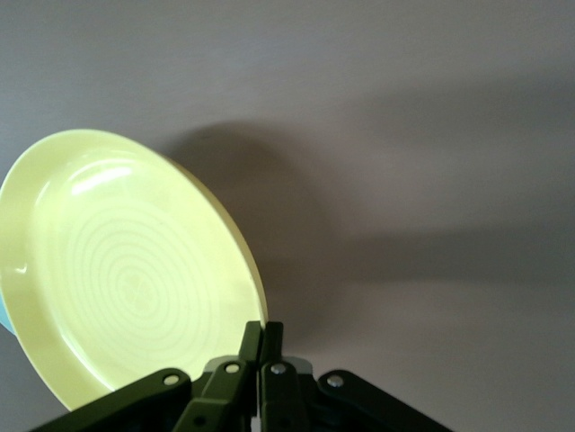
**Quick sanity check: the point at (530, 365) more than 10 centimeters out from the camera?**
Yes.

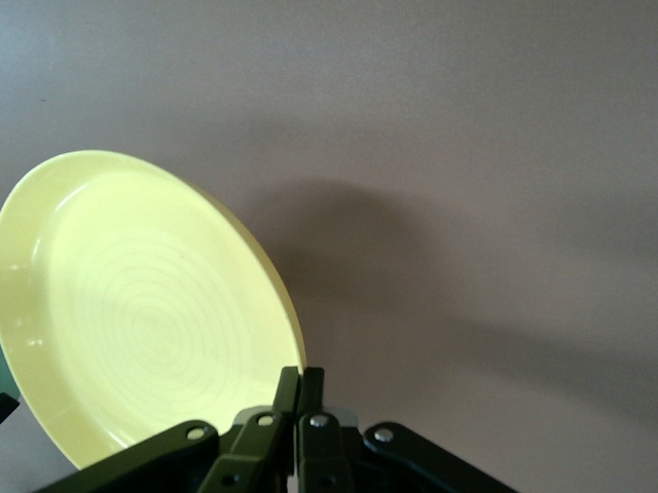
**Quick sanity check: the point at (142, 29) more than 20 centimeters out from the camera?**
Yes.

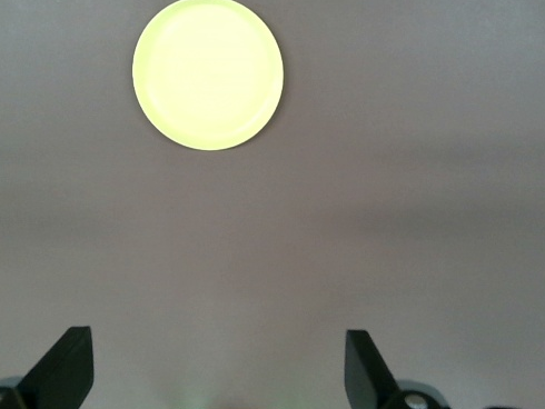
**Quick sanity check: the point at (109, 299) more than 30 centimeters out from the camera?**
Yes.

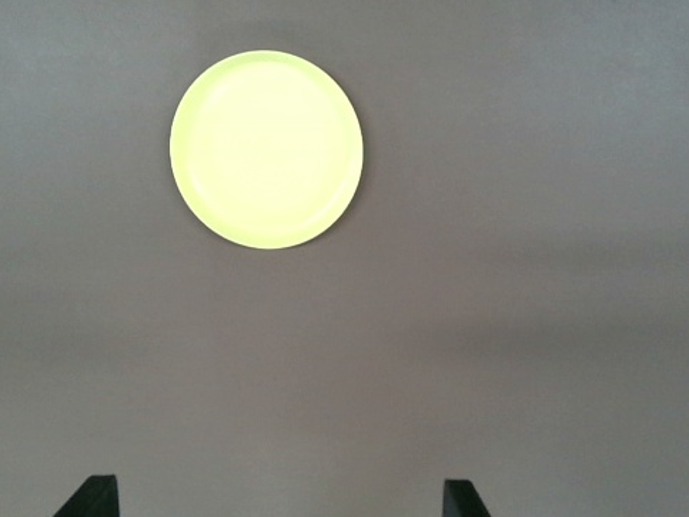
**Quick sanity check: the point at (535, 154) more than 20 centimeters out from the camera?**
Yes.

